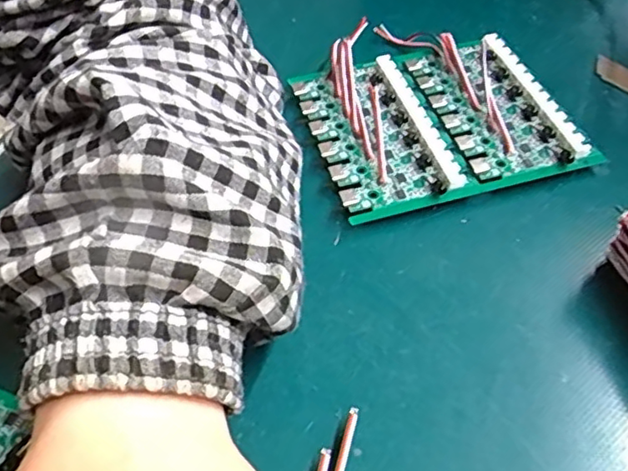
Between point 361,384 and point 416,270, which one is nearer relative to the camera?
point 361,384

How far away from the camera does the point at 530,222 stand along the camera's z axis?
10.67 inches

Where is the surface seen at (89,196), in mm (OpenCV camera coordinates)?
(-69, -12, 191)

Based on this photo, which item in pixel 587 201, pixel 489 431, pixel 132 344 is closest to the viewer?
pixel 132 344

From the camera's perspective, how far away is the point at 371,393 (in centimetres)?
22.7

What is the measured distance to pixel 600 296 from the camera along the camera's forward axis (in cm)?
24.8

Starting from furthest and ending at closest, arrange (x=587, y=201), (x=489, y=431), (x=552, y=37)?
(x=552, y=37) > (x=587, y=201) > (x=489, y=431)

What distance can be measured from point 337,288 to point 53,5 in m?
0.155

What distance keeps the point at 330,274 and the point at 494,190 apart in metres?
0.087

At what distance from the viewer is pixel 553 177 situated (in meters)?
0.282

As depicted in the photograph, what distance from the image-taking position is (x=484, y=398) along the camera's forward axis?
8.74 inches

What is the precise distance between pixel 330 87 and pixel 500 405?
0.180 meters

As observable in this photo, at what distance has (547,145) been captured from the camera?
28.6cm

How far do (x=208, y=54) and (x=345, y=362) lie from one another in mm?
135

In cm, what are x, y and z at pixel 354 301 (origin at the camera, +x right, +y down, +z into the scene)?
(1.7, 2.7, 25.0)

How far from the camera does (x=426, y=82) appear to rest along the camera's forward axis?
32.1cm

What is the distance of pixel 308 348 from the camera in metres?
0.240

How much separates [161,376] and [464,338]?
122 millimetres

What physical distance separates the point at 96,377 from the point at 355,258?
0.130 m

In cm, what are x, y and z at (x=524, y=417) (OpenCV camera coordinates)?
(7.5, 6.5, 21.7)

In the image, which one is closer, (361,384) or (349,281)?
(361,384)

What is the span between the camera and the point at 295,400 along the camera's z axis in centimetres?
22.5
